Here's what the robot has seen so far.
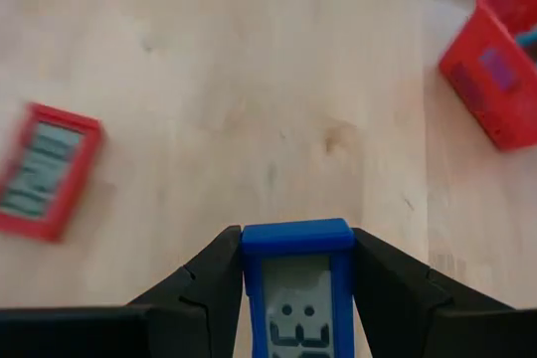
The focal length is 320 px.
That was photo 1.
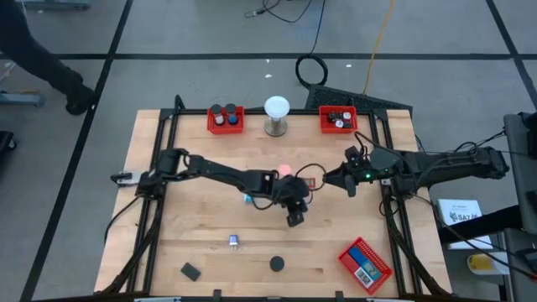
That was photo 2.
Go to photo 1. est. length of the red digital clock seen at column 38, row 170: 0.060 meters
